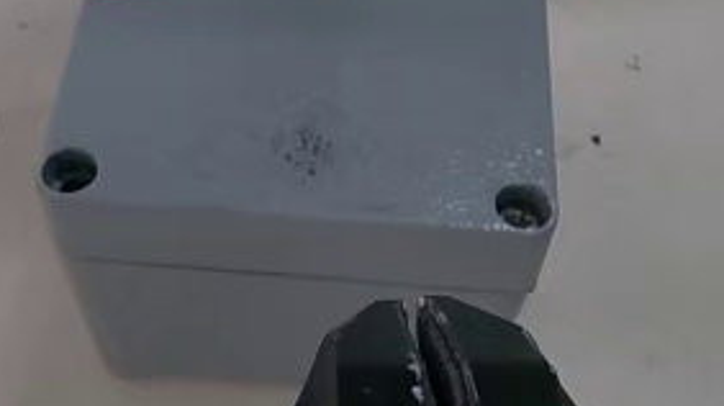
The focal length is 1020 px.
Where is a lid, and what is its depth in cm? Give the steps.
Position in the image: (317, 73)
Edge pixels: (72, 45), (548, 81)
Apparent span = sqrt((548 - 72)**2 + (81 - 45)**2) = 477 px
Physical span ~ 7.0 cm
Distance = focal length * physical span / apparent span = 1020 * 7.0 / 477 = 15.0 cm
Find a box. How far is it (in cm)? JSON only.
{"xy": [263, 314], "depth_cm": 15.6}
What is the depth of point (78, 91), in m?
0.143
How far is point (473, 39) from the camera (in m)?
0.151
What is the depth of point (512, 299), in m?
0.147
